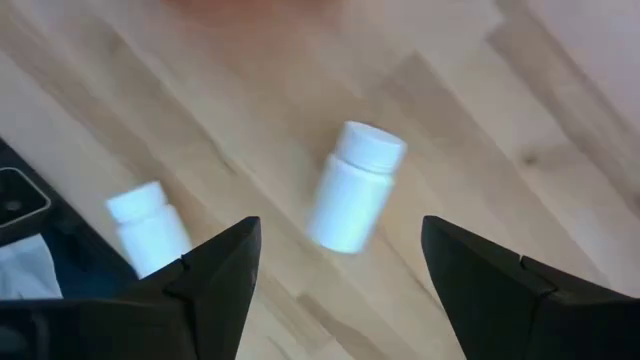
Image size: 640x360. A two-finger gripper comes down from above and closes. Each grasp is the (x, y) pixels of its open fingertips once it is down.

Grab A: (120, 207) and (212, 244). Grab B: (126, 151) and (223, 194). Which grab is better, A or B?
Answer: A

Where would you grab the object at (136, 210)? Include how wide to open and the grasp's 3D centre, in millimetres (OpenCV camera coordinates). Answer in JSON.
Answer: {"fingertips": [[131, 166], [195, 261]], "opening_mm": 83, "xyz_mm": [-113, 27, 239]}

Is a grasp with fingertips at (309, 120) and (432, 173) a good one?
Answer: Yes

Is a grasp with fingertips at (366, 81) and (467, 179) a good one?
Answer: No

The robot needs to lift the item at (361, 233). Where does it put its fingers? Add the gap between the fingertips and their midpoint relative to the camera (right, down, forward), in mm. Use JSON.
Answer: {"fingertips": [[310, 164], [400, 197]], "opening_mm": 60, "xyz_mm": [23, 2, 204]}

